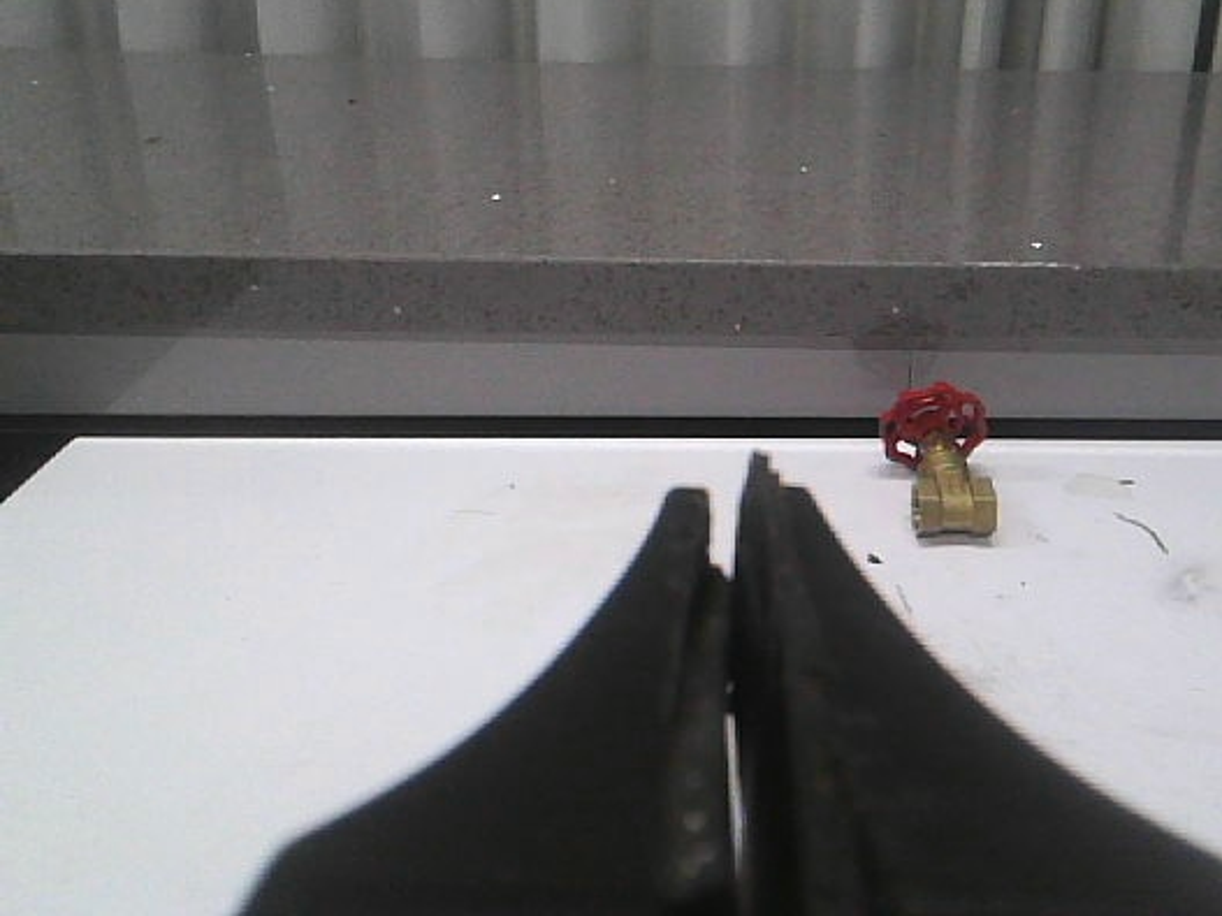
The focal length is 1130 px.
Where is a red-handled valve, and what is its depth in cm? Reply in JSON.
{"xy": [924, 411], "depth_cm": 53.0}
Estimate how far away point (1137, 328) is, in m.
0.565
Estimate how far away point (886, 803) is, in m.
0.065
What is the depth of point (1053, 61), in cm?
115.2
